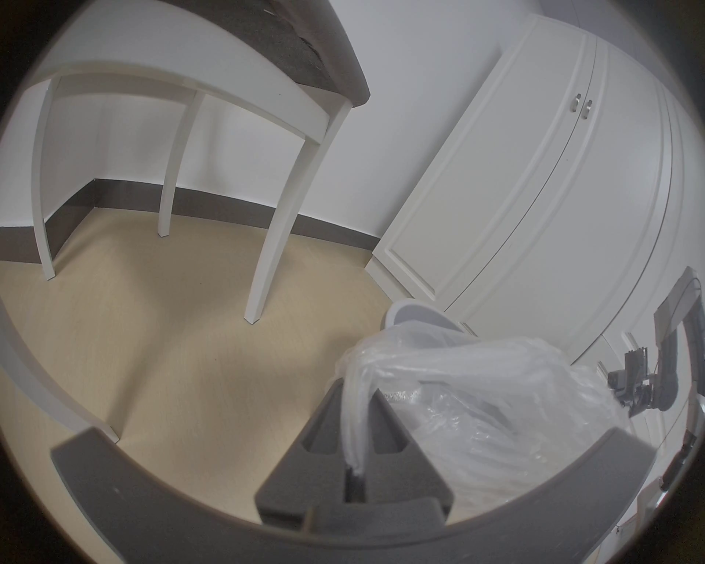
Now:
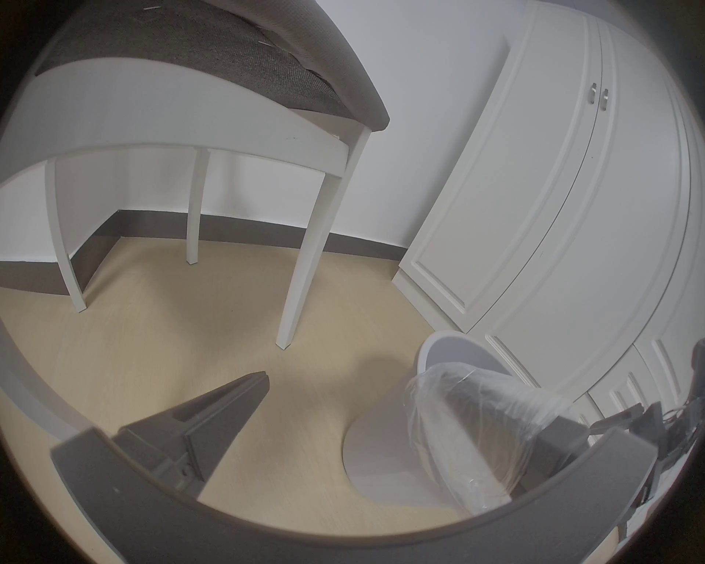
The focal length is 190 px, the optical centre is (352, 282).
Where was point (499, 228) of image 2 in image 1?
[471, 219]
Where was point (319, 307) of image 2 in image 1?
[290, 286]
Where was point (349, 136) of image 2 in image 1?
[331, 107]
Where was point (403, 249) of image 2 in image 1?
[377, 239]
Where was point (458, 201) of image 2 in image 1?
[433, 192]
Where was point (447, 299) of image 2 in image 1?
[417, 285]
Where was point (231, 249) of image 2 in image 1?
[203, 225]
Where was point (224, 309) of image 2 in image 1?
[192, 282]
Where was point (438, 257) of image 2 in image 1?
[411, 245]
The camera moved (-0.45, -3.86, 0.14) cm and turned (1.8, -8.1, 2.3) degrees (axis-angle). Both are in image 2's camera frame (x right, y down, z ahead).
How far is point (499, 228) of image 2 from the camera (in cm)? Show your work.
In image 1: (471, 219)
Lens distortion: too large to triangulate
Depth: about 48.5 cm
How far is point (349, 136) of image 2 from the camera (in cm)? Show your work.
In image 1: (331, 107)
Lens distortion: too large to triangulate
Depth: about 19.3 cm
